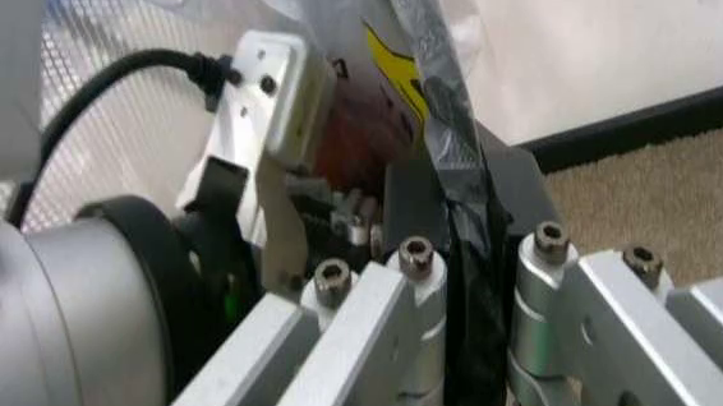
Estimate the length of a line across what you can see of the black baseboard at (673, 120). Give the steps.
Physical size ≈ 4.2 cm
Opposite edges: (669, 102), (677, 137)
Size in pixels = sqrt((677 - 669)^2 + (137 - 102)^2) = 36 px
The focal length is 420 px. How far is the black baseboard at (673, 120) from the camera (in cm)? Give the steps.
Depth = focal length * physical size / size in pixels = 420 * 4.2 / 36 = 49.0 cm
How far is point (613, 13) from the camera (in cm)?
43.3
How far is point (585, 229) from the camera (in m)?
0.510
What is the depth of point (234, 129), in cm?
17.4
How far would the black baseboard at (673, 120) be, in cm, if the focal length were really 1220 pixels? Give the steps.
Depth = focal length * physical size / size in pixels = 1220 * 4.2 / 36 = 142.3 cm
